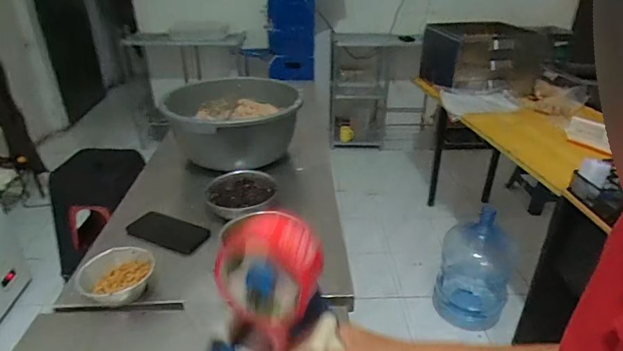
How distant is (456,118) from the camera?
1666mm

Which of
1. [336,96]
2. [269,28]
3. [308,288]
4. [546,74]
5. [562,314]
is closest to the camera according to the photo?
[308,288]

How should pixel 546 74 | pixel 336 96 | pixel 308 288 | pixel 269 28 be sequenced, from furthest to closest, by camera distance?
pixel 336 96 > pixel 269 28 > pixel 546 74 > pixel 308 288

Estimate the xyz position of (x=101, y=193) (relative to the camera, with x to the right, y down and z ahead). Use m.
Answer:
(-0.777, 0.066, 1.513)

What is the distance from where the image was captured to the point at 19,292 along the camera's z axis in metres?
1.571

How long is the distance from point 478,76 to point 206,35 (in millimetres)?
1583

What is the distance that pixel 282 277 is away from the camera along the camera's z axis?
14.42 inches

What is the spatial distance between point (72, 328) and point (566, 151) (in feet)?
5.251

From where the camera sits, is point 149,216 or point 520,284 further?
point 520,284

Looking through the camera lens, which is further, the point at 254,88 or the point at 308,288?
the point at 254,88

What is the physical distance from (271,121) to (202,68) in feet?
5.982

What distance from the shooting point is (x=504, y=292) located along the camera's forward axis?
1.480 metres

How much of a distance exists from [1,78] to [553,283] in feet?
7.649

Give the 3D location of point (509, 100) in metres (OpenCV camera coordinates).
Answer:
(0.804, -0.304, 1.664)

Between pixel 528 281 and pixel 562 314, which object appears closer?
pixel 562 314

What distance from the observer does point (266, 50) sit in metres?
2.531

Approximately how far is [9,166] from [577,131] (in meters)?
2.342

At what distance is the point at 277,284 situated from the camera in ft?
1.209

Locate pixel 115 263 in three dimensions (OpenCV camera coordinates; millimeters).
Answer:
(-331, 148, 690)

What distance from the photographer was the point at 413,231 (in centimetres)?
211.9

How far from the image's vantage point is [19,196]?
6.815ft

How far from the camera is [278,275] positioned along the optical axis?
14.41 inches

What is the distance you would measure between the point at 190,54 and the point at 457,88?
1505 mm
